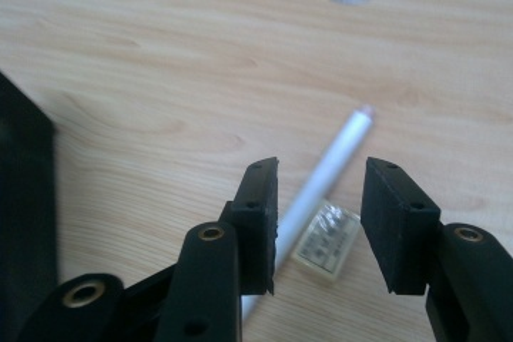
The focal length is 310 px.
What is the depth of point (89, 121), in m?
0.202
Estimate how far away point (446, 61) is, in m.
0.200
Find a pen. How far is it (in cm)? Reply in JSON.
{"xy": [331, 167], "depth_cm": 16.3}
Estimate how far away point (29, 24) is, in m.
0.259
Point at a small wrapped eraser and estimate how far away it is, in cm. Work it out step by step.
Position in the image: (329, 241)
Endpoints: (312, 269), (344, 208)
Apparent size = sqrt((344 - 312)^2 + (269 - 208)^2) = 69 px
Actual size: about 3.1 cm
Distance from the camera = focal length * actual size / apparent size = 310 * 3.1 / 69 = 13.9 cm
